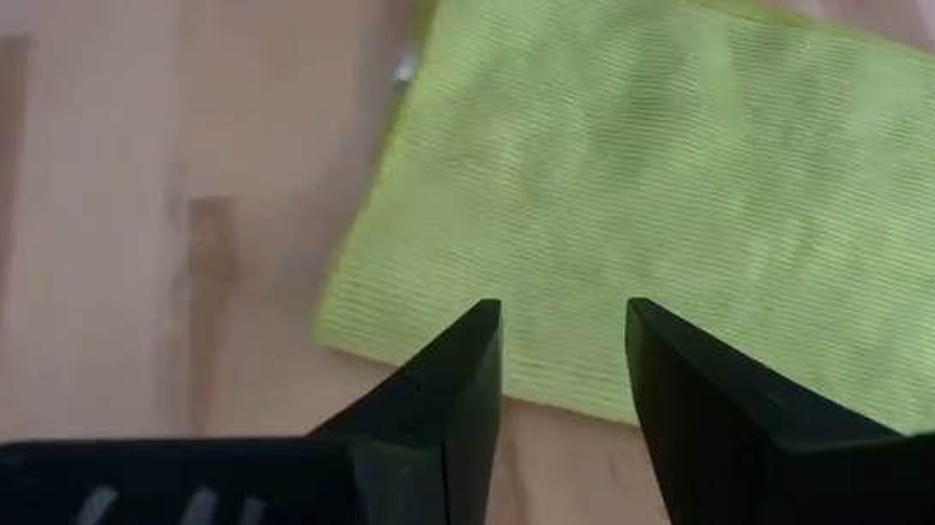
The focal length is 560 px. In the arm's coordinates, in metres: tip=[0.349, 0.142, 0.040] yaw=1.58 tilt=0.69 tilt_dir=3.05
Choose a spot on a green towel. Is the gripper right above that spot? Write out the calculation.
Green towel: pixel (676, 146)
Where the gripper would land: (535, 348)
Error right in the image ≈ 0.047 m
Error up in the image ≈ 0.065 m
Image right, in the arm's axes = (cos(yaw), sin(yaw)) = (cos(1.58), sin(1.58)) = (-0.009, 1.000)
Image up, in the arm's axes = (-sin(yaw), cos(yaw)) = (-1.000, -0.009)
Move = error right × image right + error up × image up = 0.047 × (-0.009, 1.000) + 0.065 × (-1.000, -0.009) = (-0.065, 0.046) m
Goal = tip + move = (0.349, 0.142) + (-0.065, 0.046) = (0.284, 0.188) m
Length of the move = √((-0.065)² + 0.046²) = 0.080 m
Lined up (within 0.02 m)? 0.080 ≥ 0.02, so no
